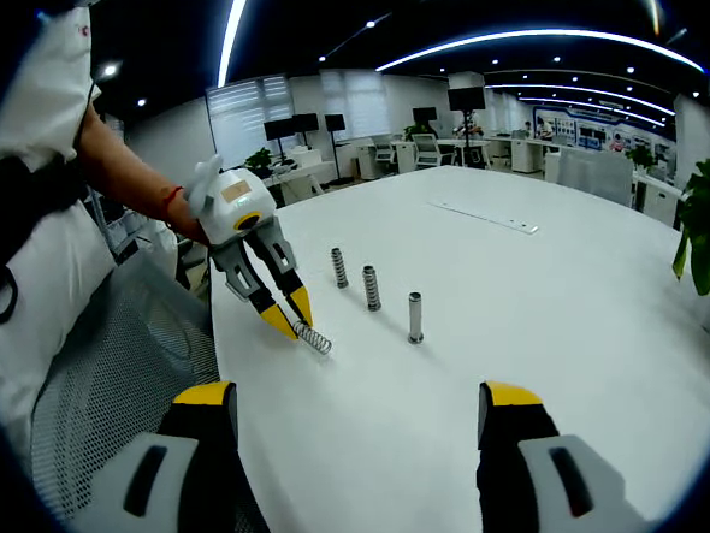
sensor-to-point column 339, row 326 distance: 30 centimeters
farthest of point column 331, row 83 and point column 513, row 303: point column 331, row 83
depth to point column 277, row 124: 391 centimeters
distance camera to point column 167, row 247: 144 centimeters
point column 361, row 164 distance from viewpoint: 484 centimeters
viewer distance to point column 235, row 353: 28 centimeters
measured distance point column 235, row 353 to point column 339, row 326: 14 centimeters
